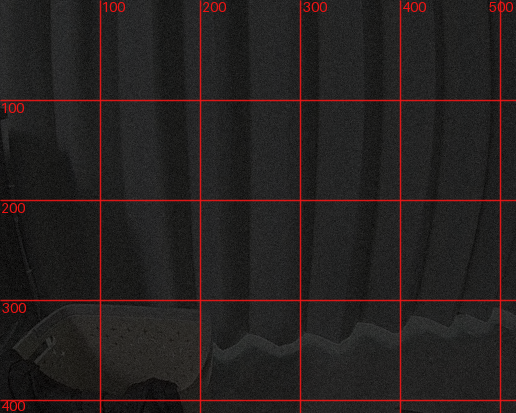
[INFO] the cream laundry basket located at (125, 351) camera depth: 66.8 cm
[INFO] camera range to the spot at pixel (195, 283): 103.8 cm
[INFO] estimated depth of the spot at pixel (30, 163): 85.1 cm
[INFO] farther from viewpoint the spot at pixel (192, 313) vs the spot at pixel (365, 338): the spot at pixel (365, 338)
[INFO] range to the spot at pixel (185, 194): 97.0 cm
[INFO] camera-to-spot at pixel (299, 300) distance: 103.5 cm
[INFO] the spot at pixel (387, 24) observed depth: 93.0 cm
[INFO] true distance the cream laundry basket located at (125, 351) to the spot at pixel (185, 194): 49.2 cm
